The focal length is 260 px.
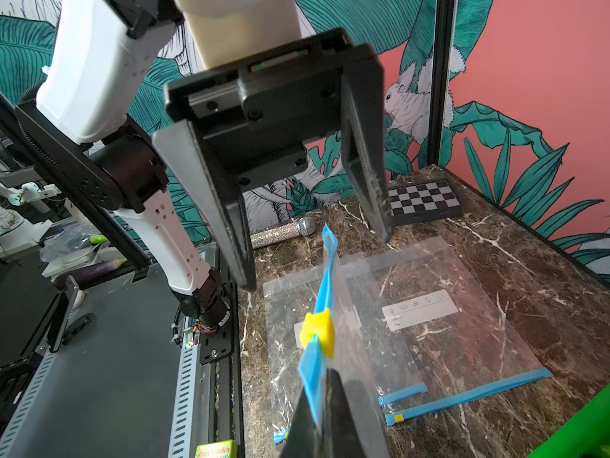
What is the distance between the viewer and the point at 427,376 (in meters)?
0.422

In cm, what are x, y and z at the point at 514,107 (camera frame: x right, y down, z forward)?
(47.1, -25.3, 55.3)

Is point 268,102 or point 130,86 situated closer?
point 268,102

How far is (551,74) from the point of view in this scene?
0.467 m

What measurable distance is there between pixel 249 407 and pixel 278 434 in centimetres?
7.3

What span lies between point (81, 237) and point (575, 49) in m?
1.294

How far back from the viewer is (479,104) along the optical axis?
637 mm

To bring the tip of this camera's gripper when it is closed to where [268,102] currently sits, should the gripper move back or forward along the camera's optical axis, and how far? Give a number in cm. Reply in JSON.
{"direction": "forward", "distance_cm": 4.2}

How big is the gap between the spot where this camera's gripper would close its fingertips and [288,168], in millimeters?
121

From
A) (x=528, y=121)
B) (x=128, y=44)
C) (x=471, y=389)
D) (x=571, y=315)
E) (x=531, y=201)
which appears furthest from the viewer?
(x=531, y=201)

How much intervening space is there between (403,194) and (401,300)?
0.304 metres

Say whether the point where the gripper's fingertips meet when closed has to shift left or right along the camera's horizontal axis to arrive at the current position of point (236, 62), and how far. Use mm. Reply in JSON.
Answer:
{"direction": "left", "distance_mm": 43}

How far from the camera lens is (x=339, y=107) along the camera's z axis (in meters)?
0.154

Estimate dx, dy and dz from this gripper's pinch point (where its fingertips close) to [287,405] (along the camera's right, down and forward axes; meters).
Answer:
(-0.035, 0.238, 0.355)

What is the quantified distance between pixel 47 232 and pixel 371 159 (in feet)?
4.665

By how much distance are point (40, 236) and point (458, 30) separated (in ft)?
5.230

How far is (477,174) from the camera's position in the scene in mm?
707

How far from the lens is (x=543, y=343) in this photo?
40.7 cm

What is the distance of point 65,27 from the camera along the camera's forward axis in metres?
0.223

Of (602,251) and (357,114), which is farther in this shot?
(602,251)

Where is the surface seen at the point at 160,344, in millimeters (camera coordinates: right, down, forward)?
(-334, 251, 612)

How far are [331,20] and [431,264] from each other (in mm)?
582

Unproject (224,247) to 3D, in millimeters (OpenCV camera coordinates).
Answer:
(-43, 9, 142)

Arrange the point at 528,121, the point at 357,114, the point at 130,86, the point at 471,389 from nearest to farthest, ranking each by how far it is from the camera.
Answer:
the point at 357,114, the point at 130,86, the point at 471,389, the point at 528,121

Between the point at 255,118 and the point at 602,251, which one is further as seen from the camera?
the point at 602,251

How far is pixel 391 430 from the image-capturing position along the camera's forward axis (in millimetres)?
384

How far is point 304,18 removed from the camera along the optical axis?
0.600 metres
